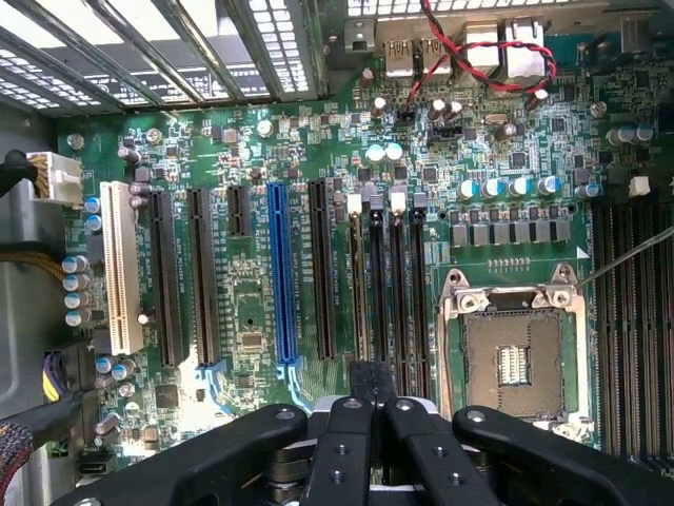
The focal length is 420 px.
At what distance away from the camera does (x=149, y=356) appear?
0.220 meters

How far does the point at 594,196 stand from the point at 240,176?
0.182 meters

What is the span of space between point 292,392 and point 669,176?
218 mm

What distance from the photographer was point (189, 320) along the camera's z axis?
0.219 m

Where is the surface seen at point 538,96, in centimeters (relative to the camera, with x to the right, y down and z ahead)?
(9.8, -7.8, 20.0)

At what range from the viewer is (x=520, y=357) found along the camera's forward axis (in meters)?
0.214

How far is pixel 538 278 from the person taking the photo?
0.703 ft

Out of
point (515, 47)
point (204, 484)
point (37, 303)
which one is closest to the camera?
point (204, 484)

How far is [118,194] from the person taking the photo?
204mm

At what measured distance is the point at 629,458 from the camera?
0.215 m

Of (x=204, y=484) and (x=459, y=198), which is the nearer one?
(x=204, y=484)

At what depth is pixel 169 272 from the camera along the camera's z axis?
21.3 centimetres

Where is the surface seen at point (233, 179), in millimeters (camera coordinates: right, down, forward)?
(-54, -41, 217)

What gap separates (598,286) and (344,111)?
0.160m

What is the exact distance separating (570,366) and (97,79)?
0.291 m

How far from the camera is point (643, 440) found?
0.703ft

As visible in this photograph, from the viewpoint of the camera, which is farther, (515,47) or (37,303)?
(37,303)

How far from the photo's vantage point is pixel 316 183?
211mm

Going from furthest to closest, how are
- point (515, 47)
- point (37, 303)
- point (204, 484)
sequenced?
point (37, 303) > point (515, 47) > point (204, 484)

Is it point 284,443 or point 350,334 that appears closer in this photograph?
point 284,443

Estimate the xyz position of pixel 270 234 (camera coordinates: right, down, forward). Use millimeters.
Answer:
(-34, -12, 212)

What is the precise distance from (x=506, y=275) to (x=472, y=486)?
158 mm

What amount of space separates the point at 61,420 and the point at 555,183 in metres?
0.245
